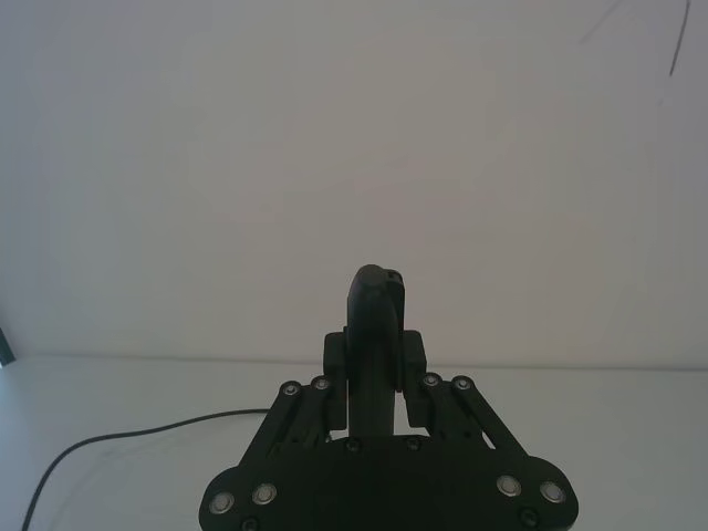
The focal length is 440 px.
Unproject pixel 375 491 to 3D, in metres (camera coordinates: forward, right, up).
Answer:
(0.098, 0.004, -0.051)

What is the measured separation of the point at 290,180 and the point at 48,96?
11.28 inches

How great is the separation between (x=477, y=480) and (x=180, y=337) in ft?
1.888

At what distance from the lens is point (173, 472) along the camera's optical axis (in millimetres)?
423

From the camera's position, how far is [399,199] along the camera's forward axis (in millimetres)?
470

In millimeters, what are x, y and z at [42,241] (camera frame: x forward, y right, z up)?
(570, -415, 32)

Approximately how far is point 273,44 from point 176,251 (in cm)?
27.5

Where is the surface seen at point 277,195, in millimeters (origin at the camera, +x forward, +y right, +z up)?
(491, -89, 79)

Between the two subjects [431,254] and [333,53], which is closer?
[333,53]

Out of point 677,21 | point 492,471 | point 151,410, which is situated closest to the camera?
point 492,471

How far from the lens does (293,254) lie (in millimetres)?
521

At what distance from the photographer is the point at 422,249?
491 mm

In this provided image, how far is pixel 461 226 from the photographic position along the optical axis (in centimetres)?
47.1

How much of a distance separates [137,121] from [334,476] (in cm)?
48.9

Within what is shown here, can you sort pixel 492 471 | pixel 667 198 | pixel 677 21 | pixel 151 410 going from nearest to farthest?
pixel 492 471
pixel 677 21
pixel 667 198
pixel 151 410

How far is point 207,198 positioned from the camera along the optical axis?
0.506 metres

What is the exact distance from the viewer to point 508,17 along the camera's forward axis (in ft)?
1.244

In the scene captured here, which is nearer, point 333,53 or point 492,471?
point 492,471

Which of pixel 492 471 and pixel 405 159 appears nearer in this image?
pixel 492 471

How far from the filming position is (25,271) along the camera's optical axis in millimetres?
596

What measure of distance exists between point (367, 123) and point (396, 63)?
62 millimetres

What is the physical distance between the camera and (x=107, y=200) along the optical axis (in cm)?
52.8

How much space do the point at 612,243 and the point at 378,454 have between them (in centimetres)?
43.9
